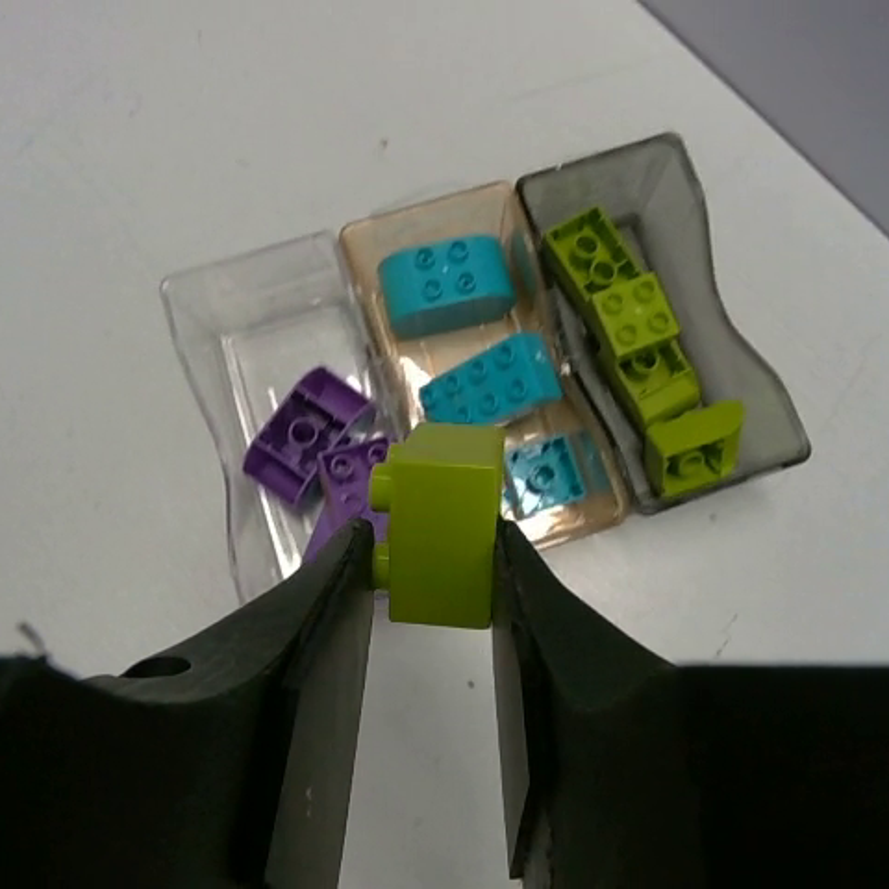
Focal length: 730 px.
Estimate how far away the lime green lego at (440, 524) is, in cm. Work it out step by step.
Physical size ≈ 1.9 cm
Edge pixels: (389, 522), (495, 528)
Size in the image = √((495 - 389)² + (528 - 522)²) = 106 px
Distance = focal length × physical size / size in the image = 730 × 1.9 / 106 = 13.1 cm
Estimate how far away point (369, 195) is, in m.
0.391
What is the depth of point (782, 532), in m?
0.363
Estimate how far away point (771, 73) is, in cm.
40.4
